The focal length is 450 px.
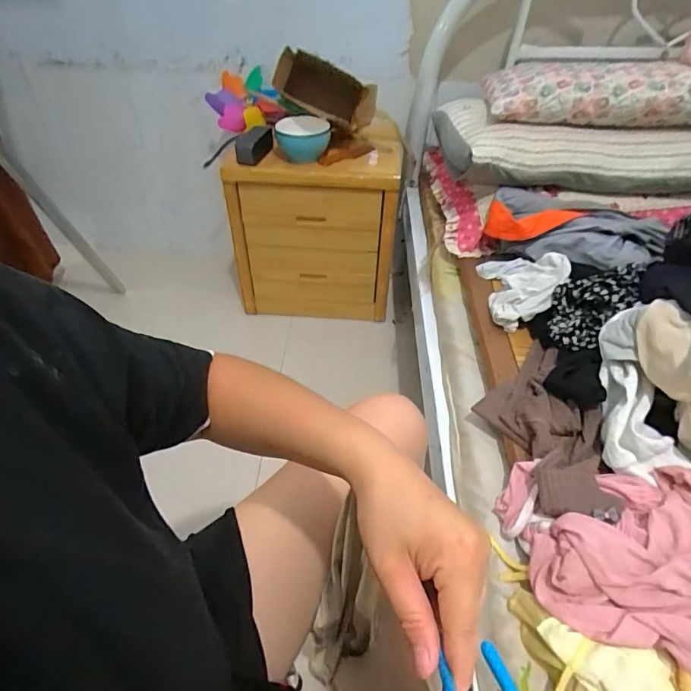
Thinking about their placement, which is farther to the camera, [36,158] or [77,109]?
[36,158]

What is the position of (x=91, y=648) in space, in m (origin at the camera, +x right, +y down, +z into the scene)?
(-0.122, 0.145, 0.214)

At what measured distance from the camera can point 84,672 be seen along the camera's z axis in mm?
208

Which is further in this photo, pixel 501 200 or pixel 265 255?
pixel 265 255

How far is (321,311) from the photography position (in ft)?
4.655

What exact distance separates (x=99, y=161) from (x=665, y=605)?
193.8 centimetres

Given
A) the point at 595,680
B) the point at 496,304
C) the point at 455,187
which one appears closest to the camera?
the point at 595,680

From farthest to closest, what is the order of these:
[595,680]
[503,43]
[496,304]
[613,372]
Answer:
[503,43] → [496,304] → [613,372] → [595,680]

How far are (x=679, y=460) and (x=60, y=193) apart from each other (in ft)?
6.742

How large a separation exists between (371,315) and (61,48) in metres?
1.155

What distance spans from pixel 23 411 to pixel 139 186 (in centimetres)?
170.6

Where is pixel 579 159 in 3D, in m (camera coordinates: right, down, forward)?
(0.489, -0.388, 0.934)

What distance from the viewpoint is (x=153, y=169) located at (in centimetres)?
161.8

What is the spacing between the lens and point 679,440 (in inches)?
23.67

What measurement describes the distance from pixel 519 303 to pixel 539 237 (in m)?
0.199

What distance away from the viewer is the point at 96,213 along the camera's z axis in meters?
1.785

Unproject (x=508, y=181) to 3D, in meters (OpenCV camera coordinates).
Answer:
(0.342, -0.345, 0.939)

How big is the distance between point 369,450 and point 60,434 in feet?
0.608

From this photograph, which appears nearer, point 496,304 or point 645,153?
point 496,304

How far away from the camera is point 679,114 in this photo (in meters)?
0.925

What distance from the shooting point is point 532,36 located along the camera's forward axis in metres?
1.151

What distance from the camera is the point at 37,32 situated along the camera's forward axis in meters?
1.229

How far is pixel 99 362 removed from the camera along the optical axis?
285 mm
